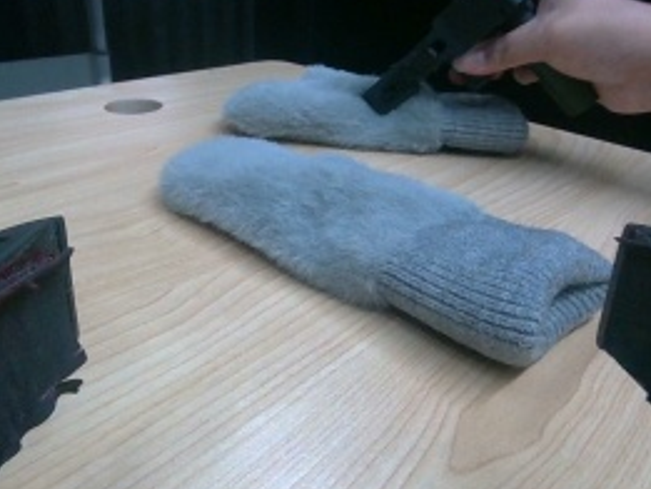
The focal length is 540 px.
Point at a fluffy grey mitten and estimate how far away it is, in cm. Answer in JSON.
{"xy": [310, 108], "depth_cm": 39.6}
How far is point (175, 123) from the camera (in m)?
0.440
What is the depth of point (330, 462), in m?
0.157
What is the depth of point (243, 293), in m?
0.231
